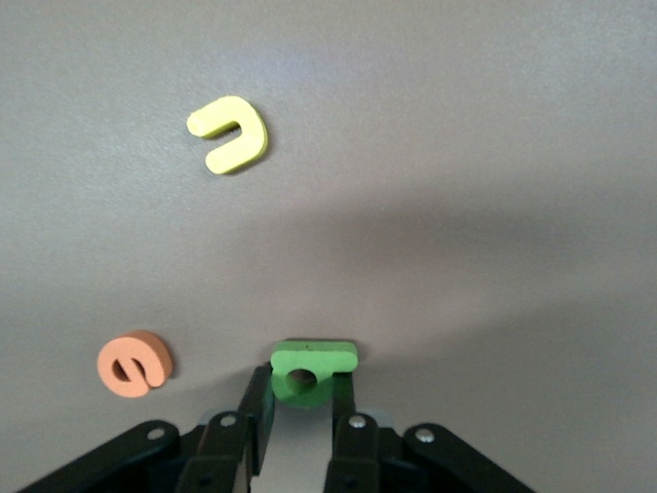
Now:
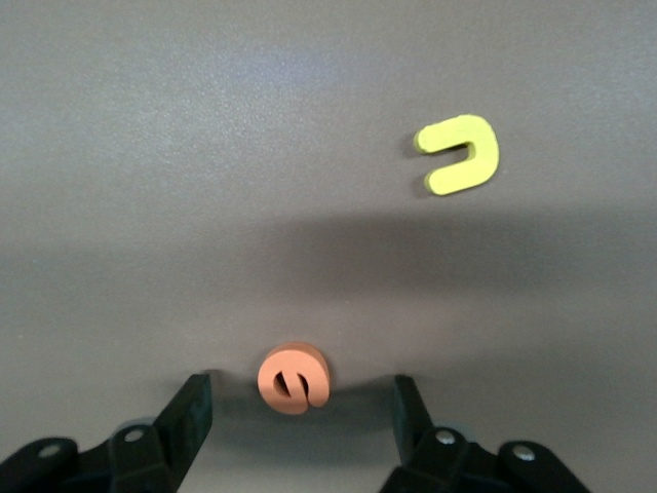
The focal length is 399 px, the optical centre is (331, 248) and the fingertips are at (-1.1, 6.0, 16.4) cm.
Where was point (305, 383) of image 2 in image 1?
[141, 367]
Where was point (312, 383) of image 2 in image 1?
[147, 366]
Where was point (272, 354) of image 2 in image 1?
[107, 344]
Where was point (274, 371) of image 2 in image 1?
[111, 359]
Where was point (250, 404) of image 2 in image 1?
[95, 391]
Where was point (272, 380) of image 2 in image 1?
[110, 367]
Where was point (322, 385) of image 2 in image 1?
[156, 367]
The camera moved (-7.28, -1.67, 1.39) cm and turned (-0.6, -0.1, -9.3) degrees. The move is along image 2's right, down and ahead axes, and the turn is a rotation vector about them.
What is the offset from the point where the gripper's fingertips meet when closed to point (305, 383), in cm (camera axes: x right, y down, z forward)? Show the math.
Same point in image 1: (141, 367)
Lens distortion: small
Corrected for the turn = (141, 367) rotated by (0.6, 0.1, 9.3) degrees = (126, 330)
Parallax in x = 126 − 305 = -179 px
Pixels from centre = 126 − 331 = -205 px
Depth = (focal length × move right − pixels from centre × move ahead) / parallax = (399 × (-7.28) − (-205) × 1.39) / (-179) = (-2904.72 − (-284.95)) / (-179) = -2619.77 / (-179) = 14.6 cm
Right of the camera = (x − centre x) × depth / focal length = (305 − 331) × 14.6 / 399 = -1.0 cm
Down from the camera = (y − centre y) × depth / focal length = (383 − 248) × 14.6 / 399 = 4.9 cm
From the fingertips = (right, down, depth) − fingertips = (-1.0, 4.9, 14.6) − (-1.1, 6.0, 16.4) = (0.1, -1.1, -1.8) cm
Between the fingers? maybe
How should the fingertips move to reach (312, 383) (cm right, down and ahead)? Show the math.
Same point in image 1: (147, 366)
Lens distortion: small
Corrected for the turn = (147, 366) rotated by (0.6, 0.1, 9.3) degrees = (132, 330)
Parallax in x = 132 − 312 = -180 px
Pixels from centre = 132 − 331 = -199 px
Depth = (focal length × move right − pixels from centre × move ahead) / parallax = (399 × (-7.28) − (-199) × 1.39) / (-180) = (-2904.72 − (-276.61)) / (-180) = -2628.11 / (-180) = 14.6 cm
Right of the camera = (x − centre x) × depth / focal length = (312 − 331) × 14.6 / 399 = -0.7 cm
Down from the camera = (y − centre y) × depth / focal length = (383 − 248) × 14.6 / 399 = 4.9 cm
From the fingertips = (right, down, depth) − fingertips = (-0.7, 4.9, 14.6) − (-1.1, 6.0, 16.4) = (0.4, -1.1, -1.8) cm
Between the fingers? maybe
